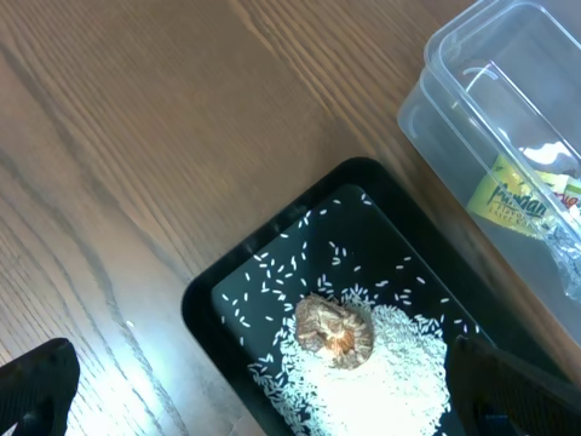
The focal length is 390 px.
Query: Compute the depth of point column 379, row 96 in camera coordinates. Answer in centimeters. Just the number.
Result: 36.3
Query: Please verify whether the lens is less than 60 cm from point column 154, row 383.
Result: yes
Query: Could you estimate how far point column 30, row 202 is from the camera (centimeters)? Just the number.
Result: 31.7
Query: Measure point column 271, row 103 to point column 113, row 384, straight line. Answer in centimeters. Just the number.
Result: 26.8
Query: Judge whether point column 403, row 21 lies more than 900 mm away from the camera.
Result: no
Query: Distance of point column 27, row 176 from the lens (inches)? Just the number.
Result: 12.6
